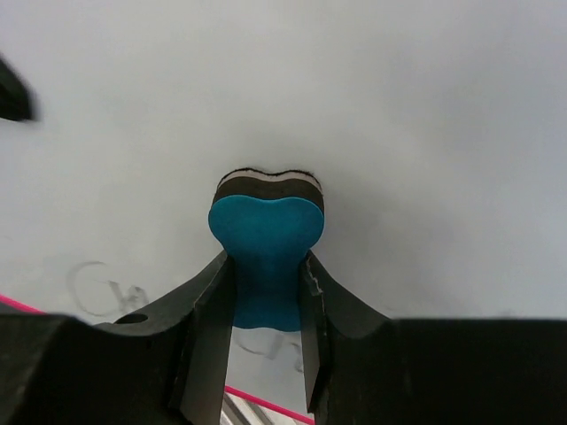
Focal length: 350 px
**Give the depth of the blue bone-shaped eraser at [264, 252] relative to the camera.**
roughly 0.123 meters

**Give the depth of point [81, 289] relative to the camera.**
roughly 0.181 meters

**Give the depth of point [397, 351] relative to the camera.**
roughly 0.032 meters

